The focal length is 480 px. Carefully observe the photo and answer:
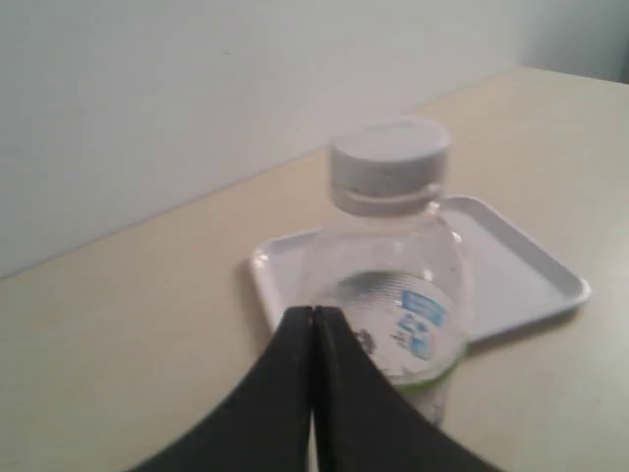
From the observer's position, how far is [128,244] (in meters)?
0.523

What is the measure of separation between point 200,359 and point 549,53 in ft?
3.098

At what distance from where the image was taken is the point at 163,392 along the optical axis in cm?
35.4

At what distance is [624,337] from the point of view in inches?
14.59

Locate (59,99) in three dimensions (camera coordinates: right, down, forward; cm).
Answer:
(-23.4, -10.6, 45.2)

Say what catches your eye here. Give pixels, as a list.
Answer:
- bottle [394,304]
- cap [390,156]

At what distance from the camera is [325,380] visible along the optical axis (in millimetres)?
85

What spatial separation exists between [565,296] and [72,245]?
482mm

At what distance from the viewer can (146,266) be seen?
0.487m

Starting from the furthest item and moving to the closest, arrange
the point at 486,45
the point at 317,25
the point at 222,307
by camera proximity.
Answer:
the point at 486,45, the point at 317,25, the point at 222,307

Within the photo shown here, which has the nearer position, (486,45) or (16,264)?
(16,264)

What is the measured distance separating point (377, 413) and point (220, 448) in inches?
0.94

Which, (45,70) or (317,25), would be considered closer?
(45,70)

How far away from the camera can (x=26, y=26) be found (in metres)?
0.412

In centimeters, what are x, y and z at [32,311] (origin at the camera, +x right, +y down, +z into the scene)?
(-25.2, 8.8, 44.1)

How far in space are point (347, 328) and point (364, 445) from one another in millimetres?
39

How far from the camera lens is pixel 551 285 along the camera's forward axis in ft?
1.379

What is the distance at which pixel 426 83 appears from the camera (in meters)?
0.782
